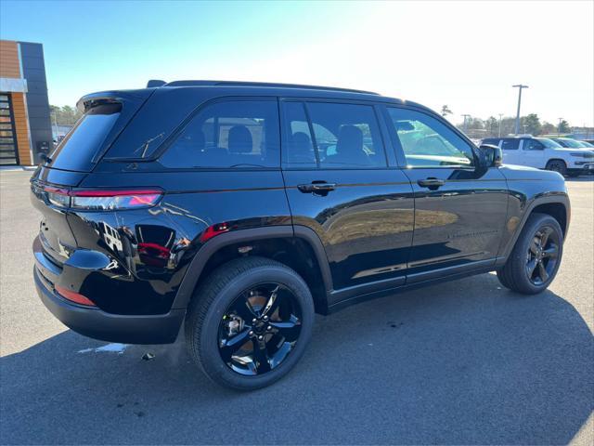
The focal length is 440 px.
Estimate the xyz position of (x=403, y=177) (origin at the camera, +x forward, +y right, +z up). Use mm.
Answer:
(3377, 823, 349)

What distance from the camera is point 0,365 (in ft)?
10.1

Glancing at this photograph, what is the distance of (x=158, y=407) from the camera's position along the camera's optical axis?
2.66 metres

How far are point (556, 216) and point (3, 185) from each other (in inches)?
616

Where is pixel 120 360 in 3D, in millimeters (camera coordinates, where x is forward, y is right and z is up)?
(3209, -1301, -1008)

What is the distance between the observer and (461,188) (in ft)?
12.2

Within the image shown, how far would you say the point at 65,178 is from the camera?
2.44m

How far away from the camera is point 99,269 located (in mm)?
2357

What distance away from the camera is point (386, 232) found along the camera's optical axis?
10.8 feet

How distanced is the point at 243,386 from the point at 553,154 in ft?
64.5

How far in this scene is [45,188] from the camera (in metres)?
2.62

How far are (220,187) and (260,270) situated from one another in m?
0.57

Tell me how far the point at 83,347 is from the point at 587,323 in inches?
164

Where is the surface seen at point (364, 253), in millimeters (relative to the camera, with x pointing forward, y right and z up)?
(3219, 497, -223)

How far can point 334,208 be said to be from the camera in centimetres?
297

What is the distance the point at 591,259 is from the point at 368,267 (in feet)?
13.6

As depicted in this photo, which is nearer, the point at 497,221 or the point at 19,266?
the point at 497,221

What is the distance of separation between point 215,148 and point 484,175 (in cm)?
249

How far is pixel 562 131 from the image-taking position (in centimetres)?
7175

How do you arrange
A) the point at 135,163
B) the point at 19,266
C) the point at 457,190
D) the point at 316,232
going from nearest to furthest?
the point at 135,163 → the point at 316,232 → the point at 457,190 → the point at 19,266

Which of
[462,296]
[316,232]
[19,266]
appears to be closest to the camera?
[316,232]

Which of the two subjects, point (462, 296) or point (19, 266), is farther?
point (19, 266)
